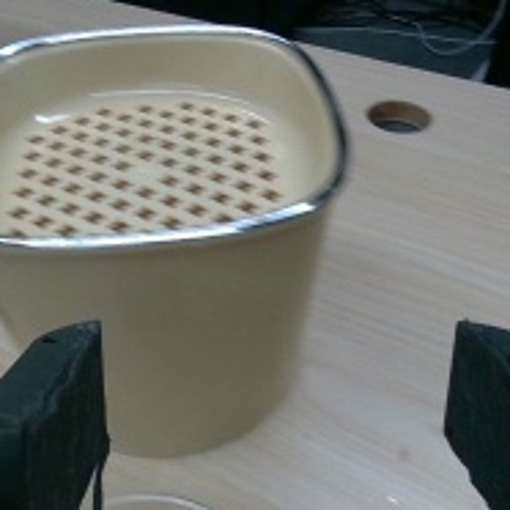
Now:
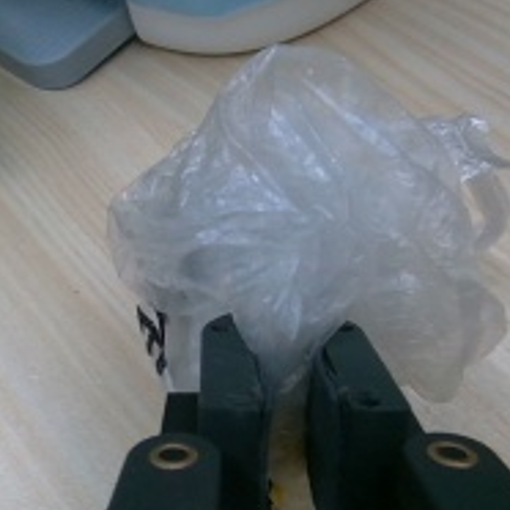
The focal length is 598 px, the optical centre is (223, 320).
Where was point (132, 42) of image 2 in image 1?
out of view
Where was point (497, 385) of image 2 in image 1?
out of view
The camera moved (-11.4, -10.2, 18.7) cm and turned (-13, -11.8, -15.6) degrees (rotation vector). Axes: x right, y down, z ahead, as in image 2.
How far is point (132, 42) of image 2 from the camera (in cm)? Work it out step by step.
Match in image 1: out of view, so can't triangulate
Depth ~ 19.6 cm
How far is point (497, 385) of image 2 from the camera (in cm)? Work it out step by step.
Match in image 1: out of view, so can't triangulate
Depth ~ 13.2 cm
